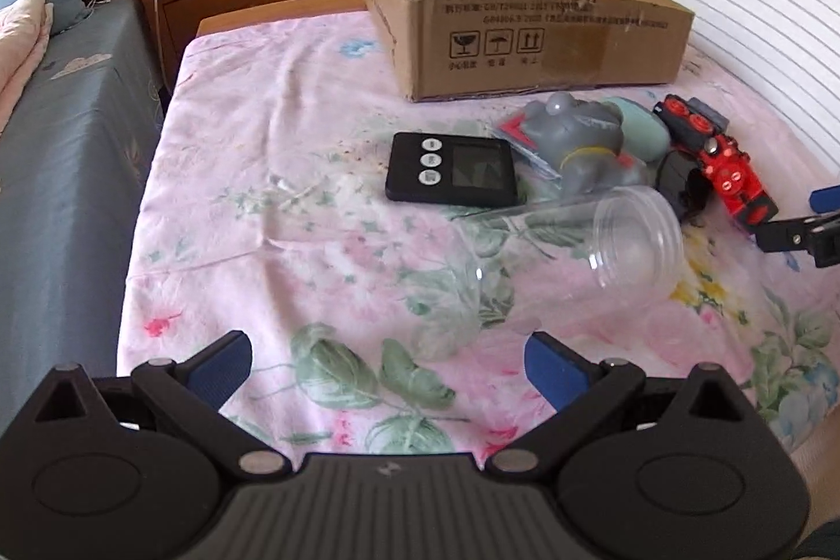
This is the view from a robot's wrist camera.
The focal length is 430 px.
### If this photo were printed on thin paper and viewed through the back against a light, would the red toy train appear to the left or right of the black timer?
[A] right [B] left
[B] left

### In a frame centered on the black timer with image x pointing right, is the x coordinate of the red toy train negative or positive?
[A] positive [B] negative
[A] positive

### If the camera pans steadily, which direction, left or right, makes the floral cloth at pixel 290,168 drop out of view soonest?
[A] left [B] right
[B] right

